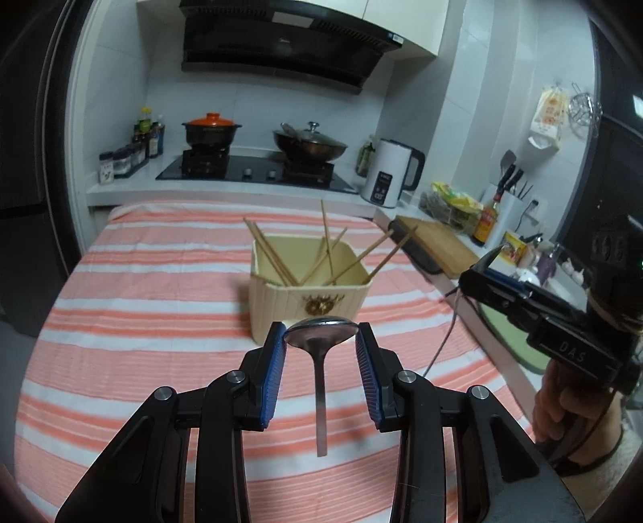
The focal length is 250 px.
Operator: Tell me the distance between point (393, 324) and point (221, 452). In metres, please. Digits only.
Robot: 0.449
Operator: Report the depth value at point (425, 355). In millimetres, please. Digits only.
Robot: 408
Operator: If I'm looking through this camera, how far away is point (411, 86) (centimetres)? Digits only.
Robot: 91.7
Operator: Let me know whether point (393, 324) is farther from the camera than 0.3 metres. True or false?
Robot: true
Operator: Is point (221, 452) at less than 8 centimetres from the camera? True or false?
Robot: true
